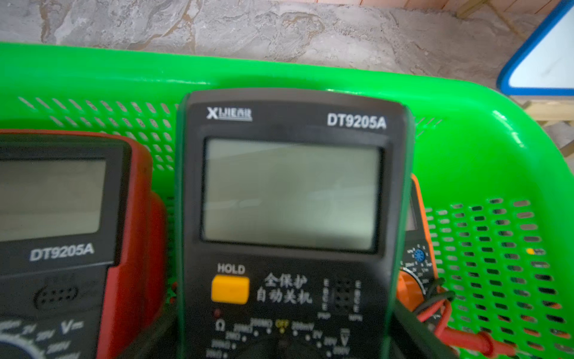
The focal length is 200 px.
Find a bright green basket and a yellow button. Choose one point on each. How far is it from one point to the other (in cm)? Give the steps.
Bright green basket: at (493, 173), depth ≈ 13.4 cm
Yellow button: at (230, 287), depth ≈ 6.2 cm
Offset across the image ≈ 16.1 cm
Depth offset = 13.4 − 6.2 = 7.2 cm
Straight-line distance = √(offset across the image² + depth offset²) = √(16.1² + 7.2²) = 17.6 cm
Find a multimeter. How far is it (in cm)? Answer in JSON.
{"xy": [82, 212], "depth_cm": 8.8}
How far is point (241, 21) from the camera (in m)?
0.224
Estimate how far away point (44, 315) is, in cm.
7.3
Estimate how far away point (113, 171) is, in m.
0.096
